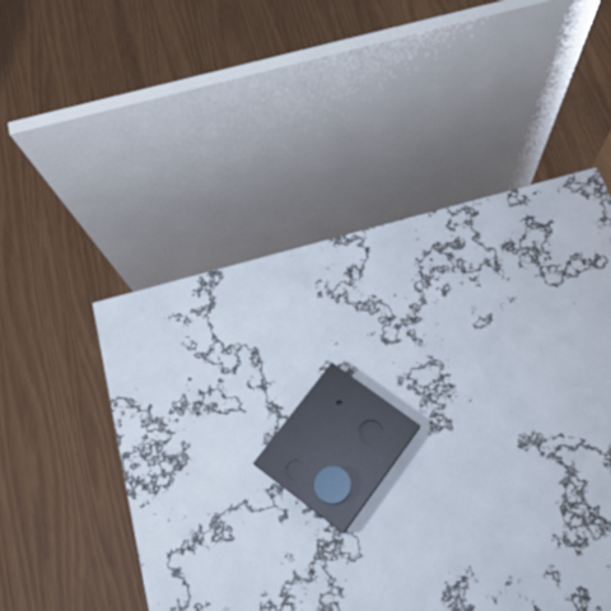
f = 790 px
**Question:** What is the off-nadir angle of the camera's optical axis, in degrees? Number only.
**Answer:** 21

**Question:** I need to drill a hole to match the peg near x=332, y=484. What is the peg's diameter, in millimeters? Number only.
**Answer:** 52

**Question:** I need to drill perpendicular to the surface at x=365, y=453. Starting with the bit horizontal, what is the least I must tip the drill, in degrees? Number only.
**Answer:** 90

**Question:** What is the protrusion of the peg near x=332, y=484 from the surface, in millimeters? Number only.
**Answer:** 16

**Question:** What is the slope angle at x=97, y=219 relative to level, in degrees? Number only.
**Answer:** 90

